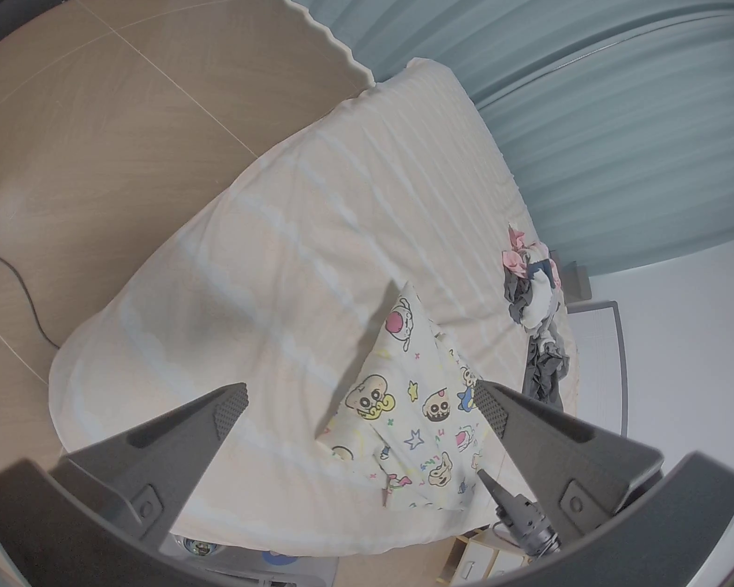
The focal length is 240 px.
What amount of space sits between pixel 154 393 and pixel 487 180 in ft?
2.930

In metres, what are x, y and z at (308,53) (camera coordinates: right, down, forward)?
(-0.278, -1.140, 0.808)

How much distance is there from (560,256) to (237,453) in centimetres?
230.5

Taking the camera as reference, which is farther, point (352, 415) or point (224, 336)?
point (352, 415)

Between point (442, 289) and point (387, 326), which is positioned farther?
point (442, 289)

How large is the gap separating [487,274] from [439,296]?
0.236 metres

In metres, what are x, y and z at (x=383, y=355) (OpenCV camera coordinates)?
(0.016, 0.060, 0.232)

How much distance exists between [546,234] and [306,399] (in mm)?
2002

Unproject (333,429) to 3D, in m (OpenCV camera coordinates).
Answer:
(-0.029, 0.121, 0.202)

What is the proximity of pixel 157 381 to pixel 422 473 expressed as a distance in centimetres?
27.8

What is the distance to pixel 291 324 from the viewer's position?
20.7 centimetres

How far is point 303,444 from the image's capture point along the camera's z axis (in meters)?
0.190

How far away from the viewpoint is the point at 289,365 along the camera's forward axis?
198 mm

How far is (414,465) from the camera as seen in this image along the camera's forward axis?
0.239 meters

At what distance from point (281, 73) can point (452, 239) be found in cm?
95.8

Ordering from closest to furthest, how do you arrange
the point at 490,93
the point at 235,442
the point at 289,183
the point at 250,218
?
the point at 235,442, the point at 250,218, the point at 289,183, the point at 490,93

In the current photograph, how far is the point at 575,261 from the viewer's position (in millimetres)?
1637

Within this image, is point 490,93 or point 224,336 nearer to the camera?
point 224,336

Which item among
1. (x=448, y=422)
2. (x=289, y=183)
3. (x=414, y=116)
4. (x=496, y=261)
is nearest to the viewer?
(x=289, y=183)

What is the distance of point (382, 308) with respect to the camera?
0.939 feet

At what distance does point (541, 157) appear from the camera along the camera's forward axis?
1.100 m

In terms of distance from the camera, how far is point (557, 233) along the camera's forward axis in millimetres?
1486

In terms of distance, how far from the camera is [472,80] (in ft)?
3.001
